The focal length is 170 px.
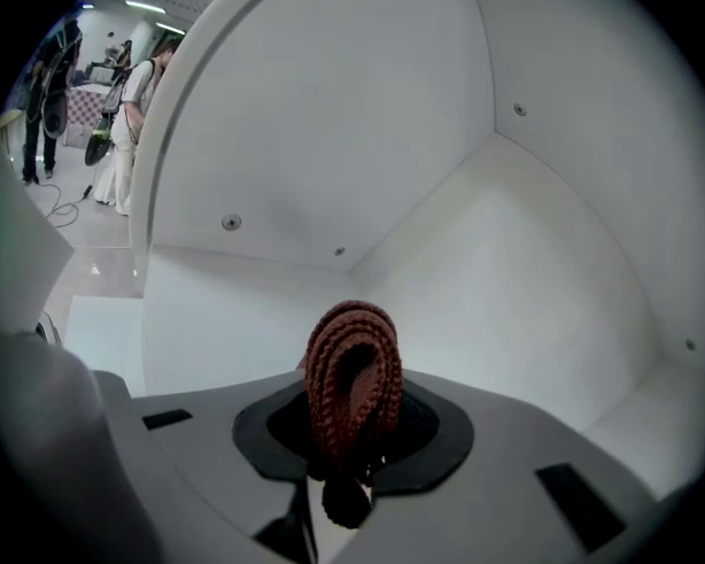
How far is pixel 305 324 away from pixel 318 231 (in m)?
0.092

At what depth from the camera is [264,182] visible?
102 millimetres

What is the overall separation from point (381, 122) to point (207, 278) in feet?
0.582

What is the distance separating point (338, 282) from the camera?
0.764 feet

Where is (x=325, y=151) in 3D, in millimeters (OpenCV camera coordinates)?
(-19, -92, 105)

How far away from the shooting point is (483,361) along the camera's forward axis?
162 millimetres

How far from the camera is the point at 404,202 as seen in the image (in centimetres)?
19.3

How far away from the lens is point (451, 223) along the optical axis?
186 millimetres

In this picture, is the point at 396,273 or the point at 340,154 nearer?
the point at 340,154

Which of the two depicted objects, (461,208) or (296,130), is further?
(461,208)

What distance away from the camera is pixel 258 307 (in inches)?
5.24

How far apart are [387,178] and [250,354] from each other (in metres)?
0.190

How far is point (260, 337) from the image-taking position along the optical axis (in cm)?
12.0

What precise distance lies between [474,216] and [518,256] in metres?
0.068

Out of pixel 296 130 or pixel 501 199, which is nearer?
pixel 296 130

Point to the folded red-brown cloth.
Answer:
(353, 379)

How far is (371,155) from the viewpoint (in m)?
0.123

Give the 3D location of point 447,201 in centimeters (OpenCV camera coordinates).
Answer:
(11.7, -10.0, 18.7)
